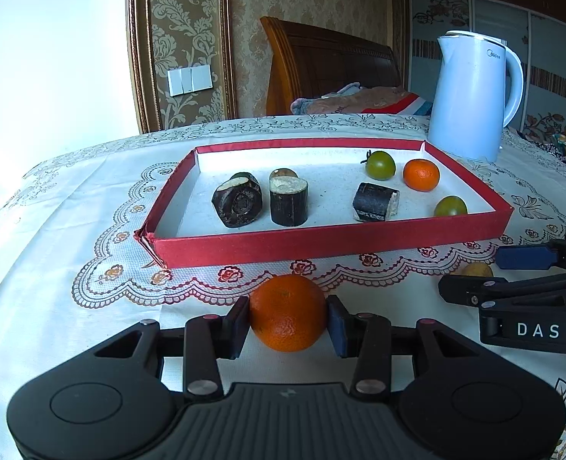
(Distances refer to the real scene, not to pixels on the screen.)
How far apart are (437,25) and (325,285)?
385.4 centimetres

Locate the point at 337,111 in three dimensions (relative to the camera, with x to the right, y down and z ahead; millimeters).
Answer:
(211, -464, 1046)

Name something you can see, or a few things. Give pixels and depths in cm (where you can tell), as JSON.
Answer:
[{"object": "orange", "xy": [287, 312], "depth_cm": 13.0}, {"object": "red tray", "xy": [329, 244], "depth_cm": 20.2}, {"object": "lace tablecloth", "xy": [61, 248]}]

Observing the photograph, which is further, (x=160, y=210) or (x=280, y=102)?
(x=280, y=102)

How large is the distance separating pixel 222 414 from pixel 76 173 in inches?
20.47

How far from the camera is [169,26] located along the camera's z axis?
68.5 centimetres

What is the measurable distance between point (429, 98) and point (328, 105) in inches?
108.10

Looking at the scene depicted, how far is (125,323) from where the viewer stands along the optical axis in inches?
6.35

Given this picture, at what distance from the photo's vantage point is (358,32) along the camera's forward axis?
1.711 meters

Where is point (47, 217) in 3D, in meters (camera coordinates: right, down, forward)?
(-0.311, -0.018, 0.283)

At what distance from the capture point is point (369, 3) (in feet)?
5.592

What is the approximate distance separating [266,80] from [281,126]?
809mm

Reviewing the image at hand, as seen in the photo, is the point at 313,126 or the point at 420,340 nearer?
the point at 420,340

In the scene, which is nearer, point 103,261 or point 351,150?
point 103,261

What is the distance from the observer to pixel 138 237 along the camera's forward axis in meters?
0.183

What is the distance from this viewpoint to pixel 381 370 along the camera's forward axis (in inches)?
2.58

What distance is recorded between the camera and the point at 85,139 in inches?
26.72

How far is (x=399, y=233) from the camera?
20.2cm
